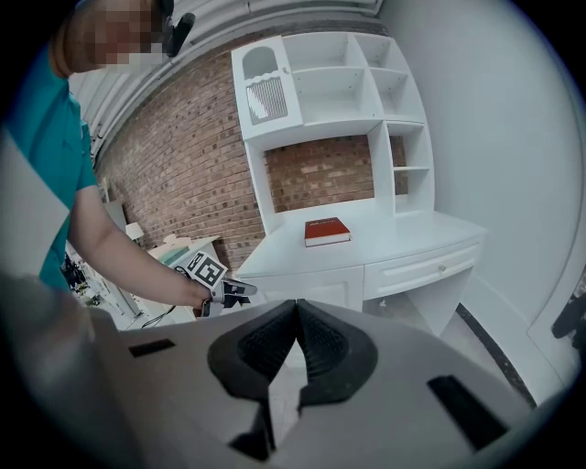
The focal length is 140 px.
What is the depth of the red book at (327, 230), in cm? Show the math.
Real size: about 16.9 cm
Opposite edges: (305, 234), (347, 228)
Apparent size = sqrt((347 - 305)^2 + (234 - 228)^2) = 42 px
Depth = focal length * real size / apparent size = 140 * 16.9 / 42 = 56.3 cm
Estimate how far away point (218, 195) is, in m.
1.01
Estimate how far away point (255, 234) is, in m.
1.10
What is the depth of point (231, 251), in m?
1.17
